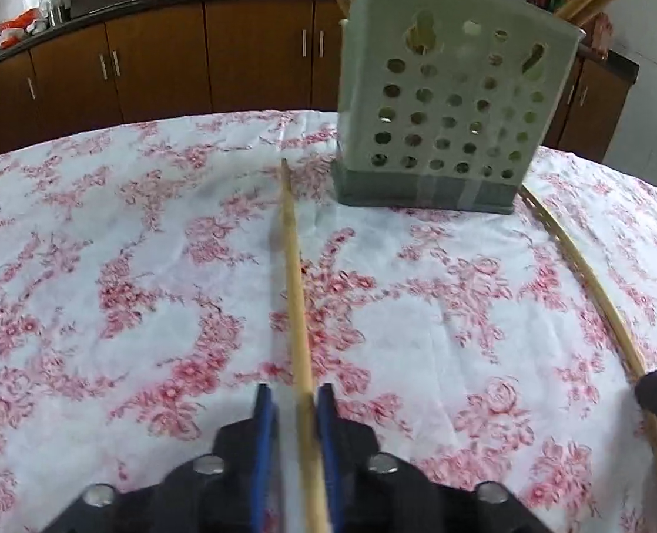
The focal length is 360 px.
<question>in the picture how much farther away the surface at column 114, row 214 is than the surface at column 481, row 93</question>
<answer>27 mm</answer>
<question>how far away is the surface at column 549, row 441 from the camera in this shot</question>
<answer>115 mm</answer>
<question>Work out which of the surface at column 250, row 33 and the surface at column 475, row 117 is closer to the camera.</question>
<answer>The surface at column 475, row 117</answer>
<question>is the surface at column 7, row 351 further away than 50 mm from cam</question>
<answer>Yes</answer>
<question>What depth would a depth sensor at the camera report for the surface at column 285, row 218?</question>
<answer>192 mm</answer>
